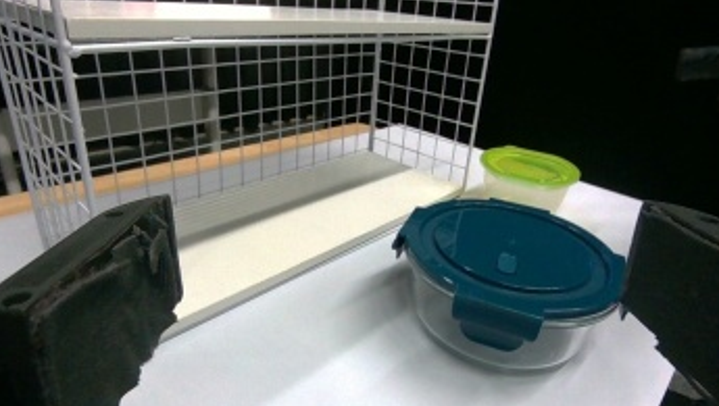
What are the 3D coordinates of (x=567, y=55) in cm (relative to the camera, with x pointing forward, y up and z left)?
(116.8, 38.5, -54.1)

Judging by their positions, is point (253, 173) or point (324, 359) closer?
point (324, 359)

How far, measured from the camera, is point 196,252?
1.226 feet

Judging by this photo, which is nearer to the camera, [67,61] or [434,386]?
[67,61]

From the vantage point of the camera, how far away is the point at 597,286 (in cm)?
29.2

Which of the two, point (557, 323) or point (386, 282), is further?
point (386, 282)

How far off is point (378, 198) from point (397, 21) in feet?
0.632

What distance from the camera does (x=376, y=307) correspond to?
35.2 centimetres

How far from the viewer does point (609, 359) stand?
0.319 m

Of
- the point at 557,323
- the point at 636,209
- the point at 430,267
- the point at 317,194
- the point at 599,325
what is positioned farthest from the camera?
the point at 636,209

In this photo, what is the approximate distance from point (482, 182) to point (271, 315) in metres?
0.359

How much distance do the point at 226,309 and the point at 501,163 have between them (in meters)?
0.323

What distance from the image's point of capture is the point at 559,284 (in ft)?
0.935

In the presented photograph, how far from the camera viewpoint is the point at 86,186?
0.776 ft

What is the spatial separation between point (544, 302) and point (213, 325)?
221mm

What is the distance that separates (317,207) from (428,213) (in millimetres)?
145

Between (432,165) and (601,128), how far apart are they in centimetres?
75.0

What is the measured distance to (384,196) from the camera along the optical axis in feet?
1.641

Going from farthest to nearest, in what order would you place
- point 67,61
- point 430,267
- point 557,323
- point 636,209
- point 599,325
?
point 636,209 > point 599,325 > point 430,267 > point 557,323 > point 67,61

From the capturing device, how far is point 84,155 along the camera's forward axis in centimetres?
22.9

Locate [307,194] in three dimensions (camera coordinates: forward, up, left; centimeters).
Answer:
(48.8, 0.9, 5.6)

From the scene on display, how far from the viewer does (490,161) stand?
1.622 feet

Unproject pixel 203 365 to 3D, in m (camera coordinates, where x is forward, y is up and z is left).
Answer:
(0.287, -0.103, 0.099)
